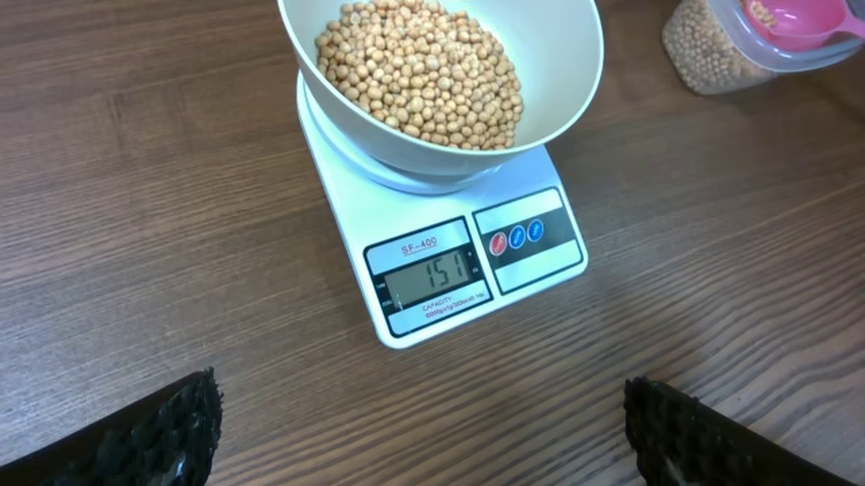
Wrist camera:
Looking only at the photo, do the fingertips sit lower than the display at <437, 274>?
yes
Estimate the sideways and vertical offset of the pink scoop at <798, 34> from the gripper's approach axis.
28.8 centimetres to the right, then 7.0 centimetres up
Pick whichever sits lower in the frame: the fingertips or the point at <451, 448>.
the point at <451, 448>
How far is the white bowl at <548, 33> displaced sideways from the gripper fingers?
6.9 centimetres to the right
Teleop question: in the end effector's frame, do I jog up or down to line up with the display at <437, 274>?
down
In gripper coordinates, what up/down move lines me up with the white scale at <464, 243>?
4.7 centimetres down
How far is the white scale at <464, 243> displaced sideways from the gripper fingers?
1.9 centimetres to the right
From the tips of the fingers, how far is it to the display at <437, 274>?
16.8 centimetres
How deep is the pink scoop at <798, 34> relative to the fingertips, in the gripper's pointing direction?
31.1 centimetres
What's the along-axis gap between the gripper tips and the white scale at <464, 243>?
17.3 centimetres
